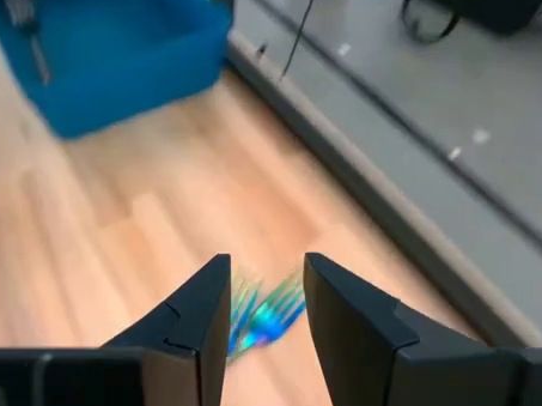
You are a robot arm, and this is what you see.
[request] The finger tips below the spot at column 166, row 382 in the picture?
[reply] no
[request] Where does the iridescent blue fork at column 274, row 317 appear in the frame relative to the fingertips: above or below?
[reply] below
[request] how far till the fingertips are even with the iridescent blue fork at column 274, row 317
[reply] about 12.1 centimeters
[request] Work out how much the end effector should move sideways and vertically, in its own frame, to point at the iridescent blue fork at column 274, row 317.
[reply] 1.6 centimeters right and 11.0 centimeters down
